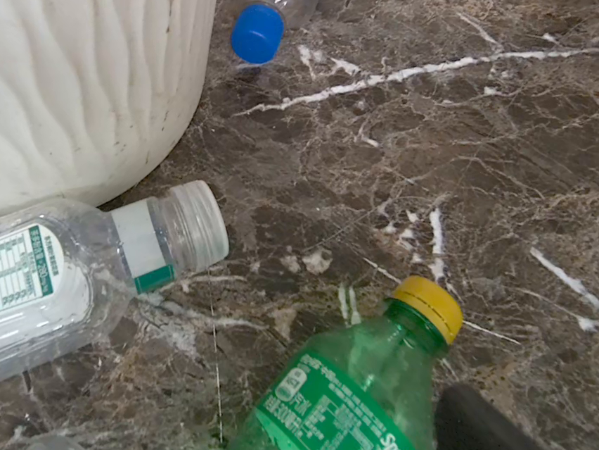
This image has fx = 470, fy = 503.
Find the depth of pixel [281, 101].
303 millimetres.
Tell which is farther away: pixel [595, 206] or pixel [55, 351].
Pixel [595, 206].
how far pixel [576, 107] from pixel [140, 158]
289 millimetres.
